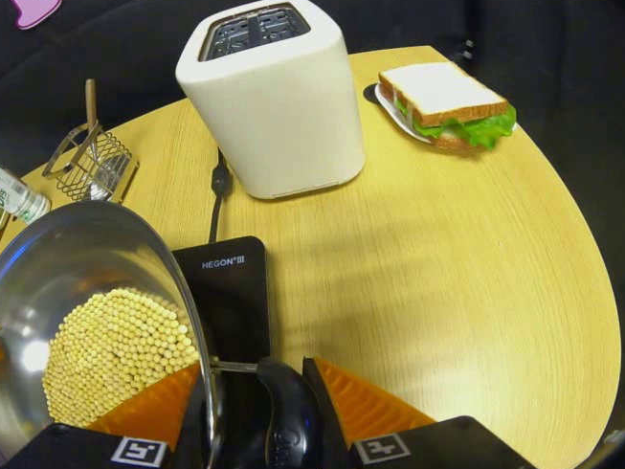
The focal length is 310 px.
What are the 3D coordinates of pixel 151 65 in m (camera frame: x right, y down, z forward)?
(-0.314, -0.402, 0.482)

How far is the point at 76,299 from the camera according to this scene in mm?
195

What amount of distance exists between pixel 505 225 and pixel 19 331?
43.1 cm

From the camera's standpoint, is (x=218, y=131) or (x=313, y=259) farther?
(x=313, y=259)

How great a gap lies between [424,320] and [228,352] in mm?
134

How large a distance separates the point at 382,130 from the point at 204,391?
0.30m

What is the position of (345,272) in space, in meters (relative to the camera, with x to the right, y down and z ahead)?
(0.025, 0.032, 0.233)

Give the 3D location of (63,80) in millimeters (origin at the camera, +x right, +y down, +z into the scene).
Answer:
(-519, -388, 420)

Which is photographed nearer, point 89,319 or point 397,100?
point 89,319

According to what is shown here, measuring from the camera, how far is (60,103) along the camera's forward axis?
1.518 feet

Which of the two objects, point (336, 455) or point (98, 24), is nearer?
point (336, 455)

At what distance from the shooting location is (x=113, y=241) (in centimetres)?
17.7

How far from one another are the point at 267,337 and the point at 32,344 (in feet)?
0.72

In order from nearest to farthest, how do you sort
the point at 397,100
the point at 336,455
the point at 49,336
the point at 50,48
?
the point at 336,455, the point at 49,336, the point at 397,100, the point at 50,48

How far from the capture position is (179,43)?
1.505 ft

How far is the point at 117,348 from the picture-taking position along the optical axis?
170mm

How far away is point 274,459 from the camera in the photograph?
0.244 ft

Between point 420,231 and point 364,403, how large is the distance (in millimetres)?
172

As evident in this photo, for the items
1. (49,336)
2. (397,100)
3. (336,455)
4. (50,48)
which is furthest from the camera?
(50,48)

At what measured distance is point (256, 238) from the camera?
0.21 m

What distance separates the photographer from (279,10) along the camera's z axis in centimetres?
23.7

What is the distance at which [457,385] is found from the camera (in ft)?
0.56

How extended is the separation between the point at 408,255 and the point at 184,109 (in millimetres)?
424
